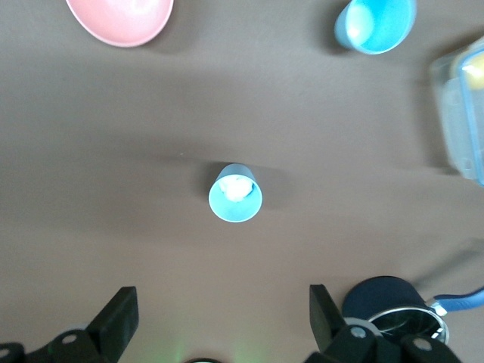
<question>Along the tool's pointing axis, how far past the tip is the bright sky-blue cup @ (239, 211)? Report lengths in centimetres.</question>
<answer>30.7</answer>
